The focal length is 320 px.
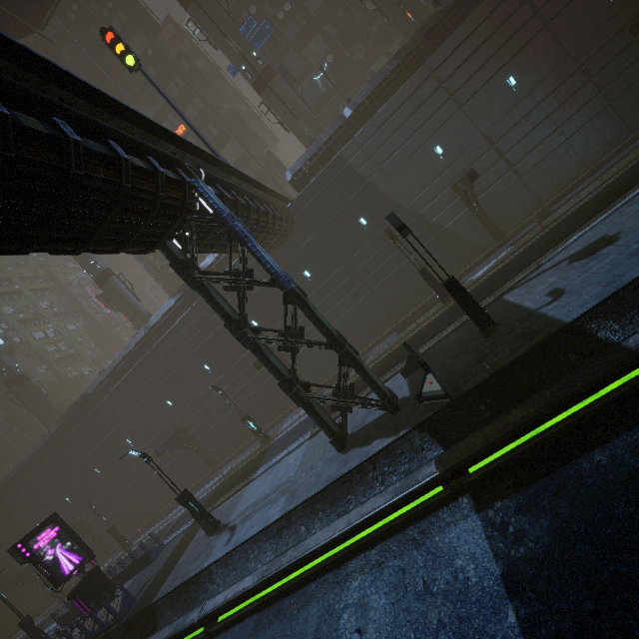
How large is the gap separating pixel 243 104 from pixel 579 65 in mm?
39887

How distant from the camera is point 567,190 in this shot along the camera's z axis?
19562mm

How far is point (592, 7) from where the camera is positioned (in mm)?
18469

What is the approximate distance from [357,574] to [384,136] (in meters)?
23.5

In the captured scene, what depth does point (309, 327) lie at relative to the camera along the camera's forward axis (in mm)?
25438

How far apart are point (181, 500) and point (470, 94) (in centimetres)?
2852

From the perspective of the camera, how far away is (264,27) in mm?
26641

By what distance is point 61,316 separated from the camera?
6159cm

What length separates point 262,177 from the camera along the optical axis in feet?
114

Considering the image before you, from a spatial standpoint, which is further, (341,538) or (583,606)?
(341,538)

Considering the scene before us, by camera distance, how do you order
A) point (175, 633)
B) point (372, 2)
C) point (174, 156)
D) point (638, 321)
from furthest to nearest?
point (372, 2) > point (175, 633) > point (174, 156) > point (638, 321)

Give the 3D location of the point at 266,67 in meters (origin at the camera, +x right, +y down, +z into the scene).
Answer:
(-4.35, -20.52, 26.00)

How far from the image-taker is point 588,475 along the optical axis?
20.3 feet

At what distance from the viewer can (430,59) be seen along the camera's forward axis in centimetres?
2023

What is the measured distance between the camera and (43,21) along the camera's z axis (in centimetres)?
2708

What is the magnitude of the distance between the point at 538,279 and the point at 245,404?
2337 centimetres

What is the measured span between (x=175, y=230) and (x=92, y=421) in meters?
29.8

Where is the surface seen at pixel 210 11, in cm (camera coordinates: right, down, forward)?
(-887, -2499, 2592)

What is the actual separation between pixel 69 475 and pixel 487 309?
4236 cm

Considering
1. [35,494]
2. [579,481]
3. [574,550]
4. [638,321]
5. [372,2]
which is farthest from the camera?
[35,494]

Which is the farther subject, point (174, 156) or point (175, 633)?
point (175, 633)

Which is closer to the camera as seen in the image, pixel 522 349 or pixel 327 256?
pixel 522 349

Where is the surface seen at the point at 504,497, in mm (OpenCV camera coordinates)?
(4119, 3964, 7105)
